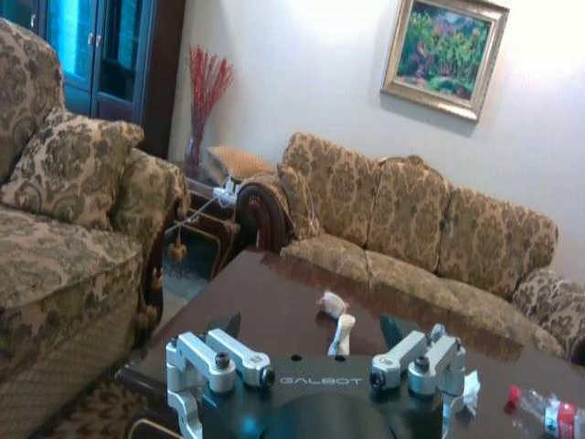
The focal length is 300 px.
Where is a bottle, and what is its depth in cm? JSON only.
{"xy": [561, 418], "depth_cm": 73.2}
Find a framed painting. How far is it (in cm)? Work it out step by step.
Position in the image: (445, 45)
Opposite edges: (394, 37), (493, 65)
Size in pixels = √((493 − 394)² + (65 − 37)²) = 103 px
Real size ≈ 77.0 cm
Depth = focal length × real size / size in pixels = 300 × 77.0 / 103 = 224.3 cm
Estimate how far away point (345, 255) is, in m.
1.815
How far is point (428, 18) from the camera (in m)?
2.313
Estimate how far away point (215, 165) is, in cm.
225.0
